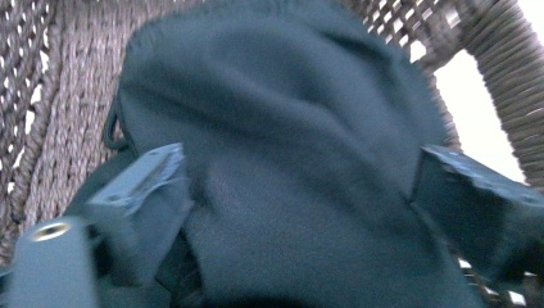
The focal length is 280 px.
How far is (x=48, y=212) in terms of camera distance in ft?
0.63

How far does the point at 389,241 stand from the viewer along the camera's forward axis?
0.11m

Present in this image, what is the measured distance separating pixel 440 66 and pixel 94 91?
31.2 centimetres

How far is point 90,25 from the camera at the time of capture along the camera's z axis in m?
0.25

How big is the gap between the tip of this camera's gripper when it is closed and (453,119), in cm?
20.4

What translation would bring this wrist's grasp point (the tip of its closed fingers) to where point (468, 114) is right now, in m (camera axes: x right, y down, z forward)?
(0.168, -0.043, 0.136)

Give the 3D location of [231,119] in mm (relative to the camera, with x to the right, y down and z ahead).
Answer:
(-23, -20, 160)

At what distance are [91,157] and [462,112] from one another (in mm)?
312

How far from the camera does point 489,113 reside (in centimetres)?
25.2

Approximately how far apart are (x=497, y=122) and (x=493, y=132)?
13mm

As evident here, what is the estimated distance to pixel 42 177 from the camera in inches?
7.89

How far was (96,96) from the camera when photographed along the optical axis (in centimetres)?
22.4

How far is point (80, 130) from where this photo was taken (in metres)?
0.21

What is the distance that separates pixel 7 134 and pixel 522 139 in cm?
41.6

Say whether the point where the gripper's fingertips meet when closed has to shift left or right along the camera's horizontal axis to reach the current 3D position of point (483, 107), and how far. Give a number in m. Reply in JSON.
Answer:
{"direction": "right", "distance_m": 0.184}

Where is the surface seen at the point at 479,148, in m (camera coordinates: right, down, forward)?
(0.178, -0.005, 0.237)

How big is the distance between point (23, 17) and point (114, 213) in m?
0.28

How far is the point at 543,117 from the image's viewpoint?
0.779ft

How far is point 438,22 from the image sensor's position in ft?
0.93

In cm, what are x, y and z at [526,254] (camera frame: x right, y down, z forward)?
(6.4, 2.5, 6.9)

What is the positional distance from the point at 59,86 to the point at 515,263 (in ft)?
0.97
